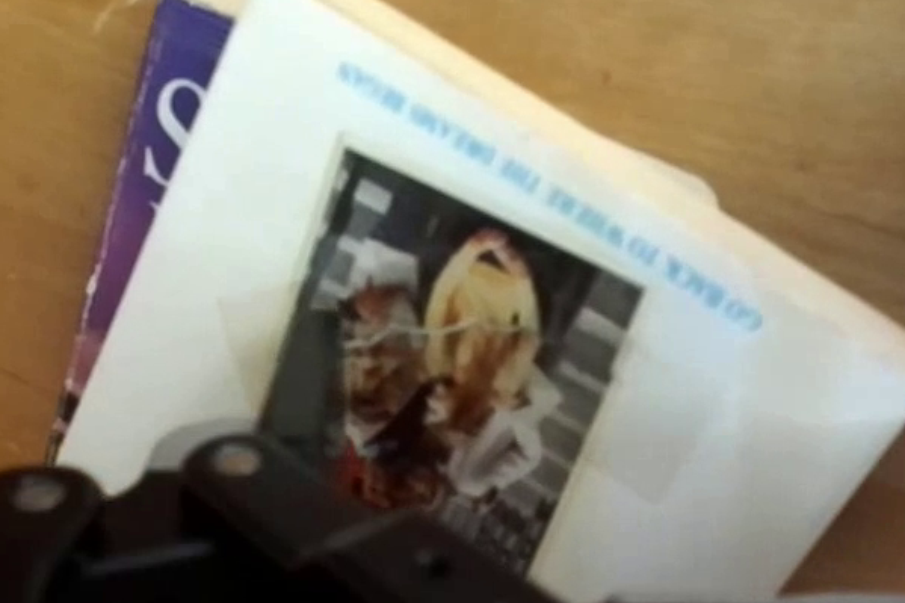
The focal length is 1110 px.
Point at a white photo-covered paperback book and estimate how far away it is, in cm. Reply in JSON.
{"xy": [437, 292], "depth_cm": 15.7}
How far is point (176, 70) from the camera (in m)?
0.193
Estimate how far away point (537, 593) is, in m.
0.089
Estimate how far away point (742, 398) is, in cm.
14.3
